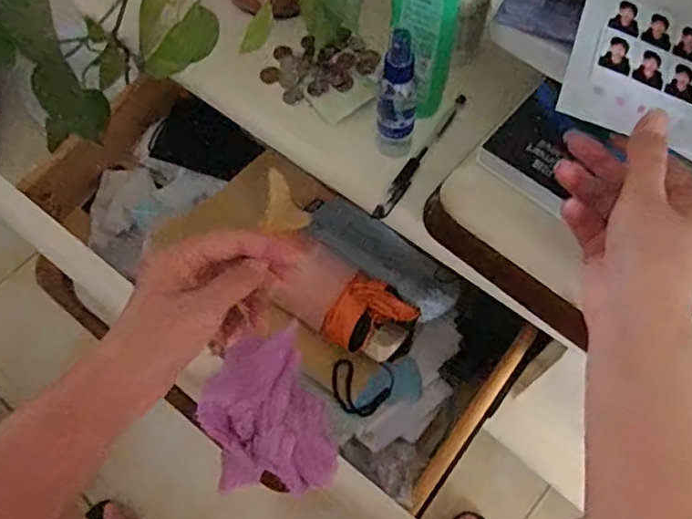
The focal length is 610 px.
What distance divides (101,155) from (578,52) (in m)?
0.550

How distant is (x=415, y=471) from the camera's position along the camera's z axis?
0.533m

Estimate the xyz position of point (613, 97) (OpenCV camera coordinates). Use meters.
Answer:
(0.173, -0.105, 0.391)

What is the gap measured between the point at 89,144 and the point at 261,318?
35.9 centimetres

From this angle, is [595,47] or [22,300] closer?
[595,47]

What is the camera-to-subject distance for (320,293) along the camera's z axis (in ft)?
1.869

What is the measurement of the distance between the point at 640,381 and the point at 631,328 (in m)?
0.027

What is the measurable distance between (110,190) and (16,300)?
0.364 meters

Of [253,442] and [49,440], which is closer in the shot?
[49,440]

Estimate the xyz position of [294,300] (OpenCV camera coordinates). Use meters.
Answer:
(-0.047, 0.038, 0.561)

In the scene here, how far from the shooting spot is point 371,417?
22.23 inches

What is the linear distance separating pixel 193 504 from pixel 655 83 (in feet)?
2.452

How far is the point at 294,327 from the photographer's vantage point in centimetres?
50.1

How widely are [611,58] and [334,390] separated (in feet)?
1.151

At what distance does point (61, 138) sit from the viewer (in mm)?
671

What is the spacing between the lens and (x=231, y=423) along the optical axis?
473 mm

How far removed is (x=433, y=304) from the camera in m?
0.595

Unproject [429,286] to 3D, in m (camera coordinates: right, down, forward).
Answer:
(0.084, 0.027, 0.606)

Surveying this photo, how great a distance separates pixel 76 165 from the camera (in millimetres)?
703

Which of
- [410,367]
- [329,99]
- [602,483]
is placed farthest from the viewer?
[410,367]

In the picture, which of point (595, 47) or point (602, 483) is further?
point (595, 47)

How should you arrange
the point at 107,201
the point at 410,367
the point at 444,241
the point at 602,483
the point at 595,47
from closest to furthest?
1. the point at 602,483
2. the point at 595,47
3. the point at 444,241
4. the point at 410,367
5. the point at 107,201

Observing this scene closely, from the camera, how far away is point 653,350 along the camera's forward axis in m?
0.311
